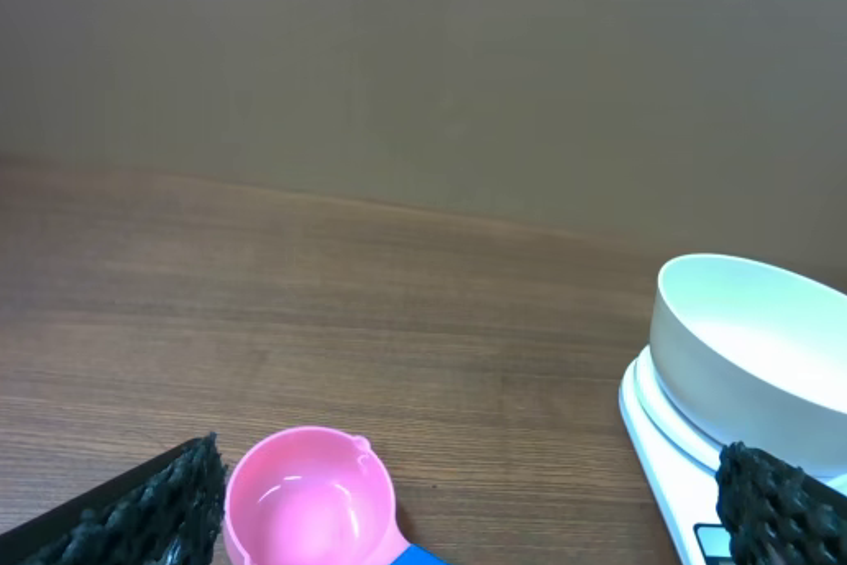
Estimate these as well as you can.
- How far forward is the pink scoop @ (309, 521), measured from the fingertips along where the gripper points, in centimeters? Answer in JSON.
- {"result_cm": 10.8}
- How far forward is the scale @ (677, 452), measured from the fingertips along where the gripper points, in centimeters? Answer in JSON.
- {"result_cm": 17.0}
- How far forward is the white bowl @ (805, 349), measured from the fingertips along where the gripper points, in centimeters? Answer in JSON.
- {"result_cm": 24.6}
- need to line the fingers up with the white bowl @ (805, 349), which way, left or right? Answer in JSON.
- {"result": "right"}
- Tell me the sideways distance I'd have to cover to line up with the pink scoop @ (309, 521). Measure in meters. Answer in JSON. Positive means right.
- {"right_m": -0.084}
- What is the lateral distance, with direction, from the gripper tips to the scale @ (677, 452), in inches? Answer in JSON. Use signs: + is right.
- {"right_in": 4.6}
